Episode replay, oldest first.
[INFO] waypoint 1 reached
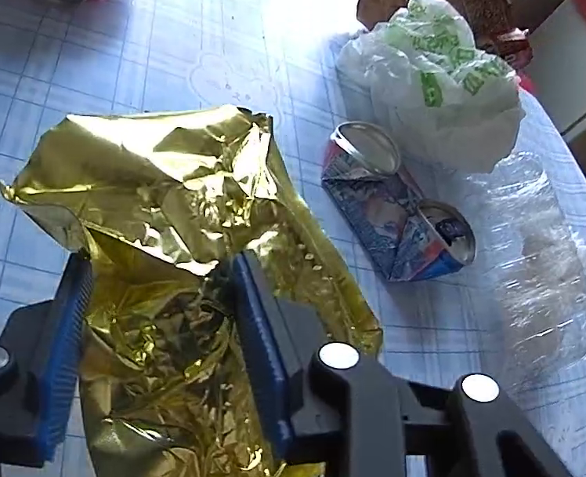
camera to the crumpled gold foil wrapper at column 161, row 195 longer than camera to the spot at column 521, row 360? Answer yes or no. no
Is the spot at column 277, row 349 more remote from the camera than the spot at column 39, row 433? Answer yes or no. yes
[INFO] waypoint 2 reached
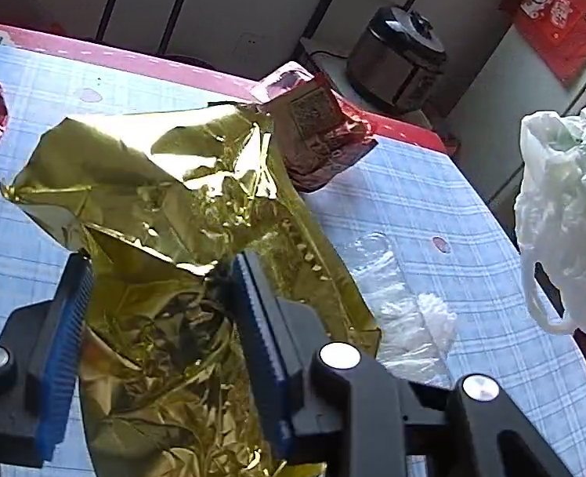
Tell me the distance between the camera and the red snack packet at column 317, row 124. 41.7 cm
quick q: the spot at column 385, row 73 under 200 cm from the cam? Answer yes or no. yes
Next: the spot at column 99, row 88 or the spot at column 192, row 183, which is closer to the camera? the spot at column 192, row 183
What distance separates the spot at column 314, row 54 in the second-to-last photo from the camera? 35.9 cm
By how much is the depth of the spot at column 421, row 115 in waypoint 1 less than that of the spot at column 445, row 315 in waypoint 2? 10.5 cm
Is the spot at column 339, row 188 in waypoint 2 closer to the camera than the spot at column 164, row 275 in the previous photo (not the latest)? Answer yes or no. no
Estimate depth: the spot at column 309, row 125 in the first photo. 31.5 cm
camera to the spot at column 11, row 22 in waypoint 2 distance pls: 96.0 cm
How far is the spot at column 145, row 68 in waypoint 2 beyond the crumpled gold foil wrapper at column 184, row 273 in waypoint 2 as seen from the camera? 40.1 cm
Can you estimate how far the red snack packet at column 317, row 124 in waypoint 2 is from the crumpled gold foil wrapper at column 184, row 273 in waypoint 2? 32.5 cm
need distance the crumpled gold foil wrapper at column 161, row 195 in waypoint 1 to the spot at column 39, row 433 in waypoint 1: 7.0 cm
